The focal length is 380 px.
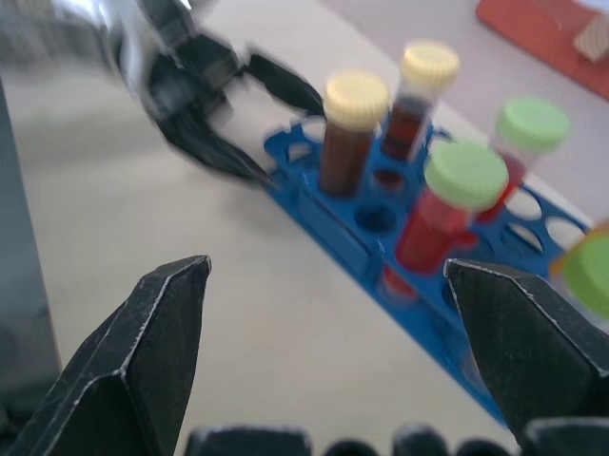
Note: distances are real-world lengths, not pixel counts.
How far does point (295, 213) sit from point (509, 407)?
21.7 cm

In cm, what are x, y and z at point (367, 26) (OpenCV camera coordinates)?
(8.7, -26.6, 48.7)

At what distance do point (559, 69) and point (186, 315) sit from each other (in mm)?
535

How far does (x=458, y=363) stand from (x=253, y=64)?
0.25 m

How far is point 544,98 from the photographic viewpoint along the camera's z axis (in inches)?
16.61

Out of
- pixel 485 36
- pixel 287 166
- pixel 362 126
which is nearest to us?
pixel 362 126

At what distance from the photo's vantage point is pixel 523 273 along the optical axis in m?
0.08

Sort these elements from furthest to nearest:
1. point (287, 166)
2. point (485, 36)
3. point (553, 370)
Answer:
1. point (485, 36)
2. point (287, 166)
3. point (553, 370)

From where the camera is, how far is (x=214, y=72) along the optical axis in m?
0.26

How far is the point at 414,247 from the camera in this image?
0.21 meters

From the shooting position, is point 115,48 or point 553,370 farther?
point 115,48

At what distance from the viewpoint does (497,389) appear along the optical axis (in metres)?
0.08

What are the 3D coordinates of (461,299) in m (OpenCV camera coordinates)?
(0.041, 0.018, 0.095)

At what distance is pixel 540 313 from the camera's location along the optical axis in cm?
6.8

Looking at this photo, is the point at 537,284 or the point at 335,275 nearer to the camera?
the point at 537,284

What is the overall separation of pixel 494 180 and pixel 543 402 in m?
0.12

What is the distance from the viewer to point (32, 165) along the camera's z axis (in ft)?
0.97

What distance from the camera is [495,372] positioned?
0.265 ft

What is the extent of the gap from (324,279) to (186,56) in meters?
0.17

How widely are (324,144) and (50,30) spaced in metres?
0.20

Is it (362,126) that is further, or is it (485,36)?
(485,36)

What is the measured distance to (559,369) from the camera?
0.06 m

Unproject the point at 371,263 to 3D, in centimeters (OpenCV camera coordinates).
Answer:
(4.6, 2.3, 24.4)
